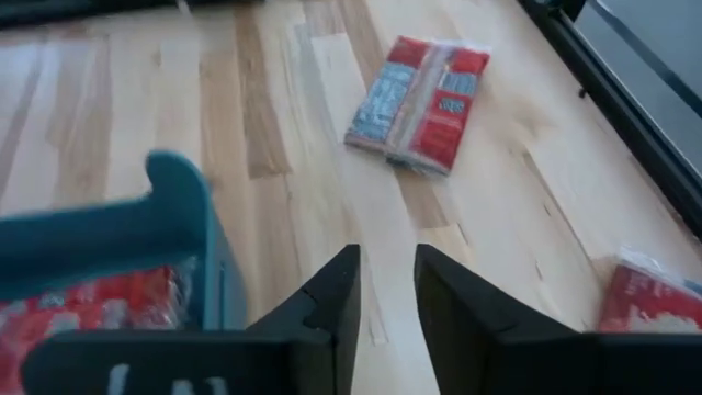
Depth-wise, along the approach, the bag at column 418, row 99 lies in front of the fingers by 28.0 cm.
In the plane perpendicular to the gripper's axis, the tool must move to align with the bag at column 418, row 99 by 5.3 cm right and 2.4 cm up.
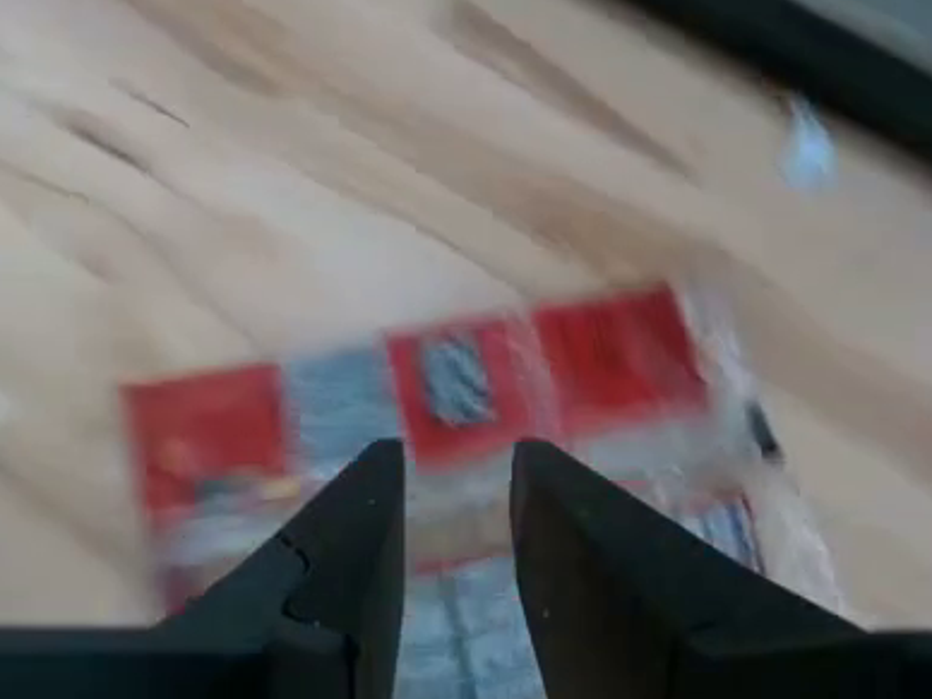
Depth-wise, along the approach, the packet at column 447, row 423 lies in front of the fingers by 8.9 cm.
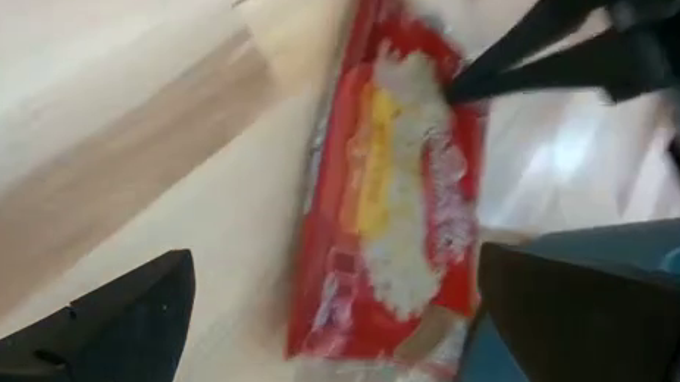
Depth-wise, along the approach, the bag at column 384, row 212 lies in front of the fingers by 9.2 cm.
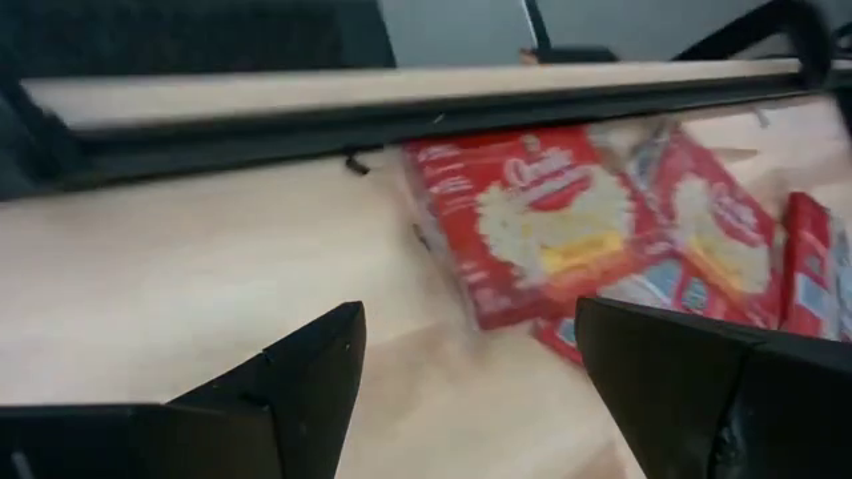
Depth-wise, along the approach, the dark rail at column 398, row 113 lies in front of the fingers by 15.5 cm.
